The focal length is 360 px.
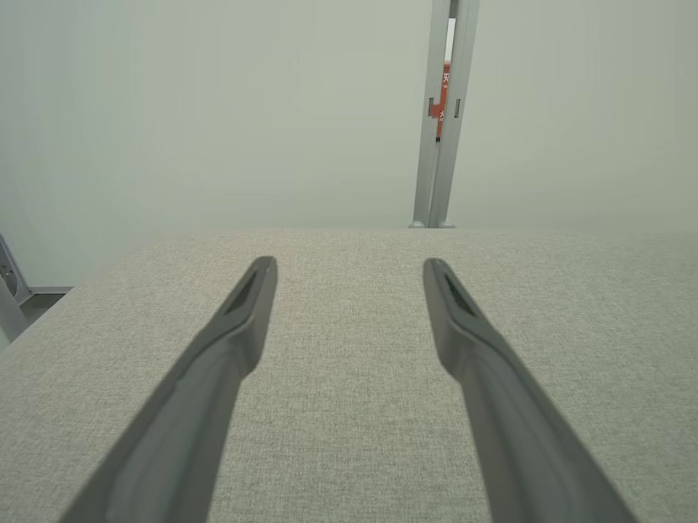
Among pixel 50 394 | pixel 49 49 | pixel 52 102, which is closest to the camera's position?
pixel 50 394

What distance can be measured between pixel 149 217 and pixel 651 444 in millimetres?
878

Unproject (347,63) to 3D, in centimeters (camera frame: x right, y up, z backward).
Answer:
(-0.3, 36.7, -64.2)

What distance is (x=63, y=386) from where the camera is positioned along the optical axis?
252 mm

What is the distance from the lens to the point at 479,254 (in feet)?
1.344

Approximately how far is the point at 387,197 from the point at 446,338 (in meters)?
0.716

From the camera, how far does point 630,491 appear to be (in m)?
0.193

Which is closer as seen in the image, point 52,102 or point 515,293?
point 515,293

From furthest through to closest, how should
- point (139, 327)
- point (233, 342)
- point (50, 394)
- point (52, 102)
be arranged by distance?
point (52, 102) > point (139, 327) > point (50, 394) > point (233, 342)

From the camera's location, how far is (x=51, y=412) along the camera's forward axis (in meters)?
0.232

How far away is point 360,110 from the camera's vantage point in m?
0.685

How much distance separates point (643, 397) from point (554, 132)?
631 mm

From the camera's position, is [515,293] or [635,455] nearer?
[635,455]

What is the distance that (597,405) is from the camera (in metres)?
0.236

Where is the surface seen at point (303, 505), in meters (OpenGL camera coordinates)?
(-0.024, -0.130, -0.189)

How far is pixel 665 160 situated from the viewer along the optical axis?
751mm

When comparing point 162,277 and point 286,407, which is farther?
point 162,277

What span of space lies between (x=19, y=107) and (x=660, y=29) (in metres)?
1.236

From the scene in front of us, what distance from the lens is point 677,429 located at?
0.221m

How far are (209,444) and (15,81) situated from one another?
91.7 cm

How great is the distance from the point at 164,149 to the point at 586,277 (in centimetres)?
75.0

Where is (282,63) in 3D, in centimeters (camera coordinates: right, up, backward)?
(-12.2, 36.7, -63.8)

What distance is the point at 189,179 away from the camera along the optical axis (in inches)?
29.19
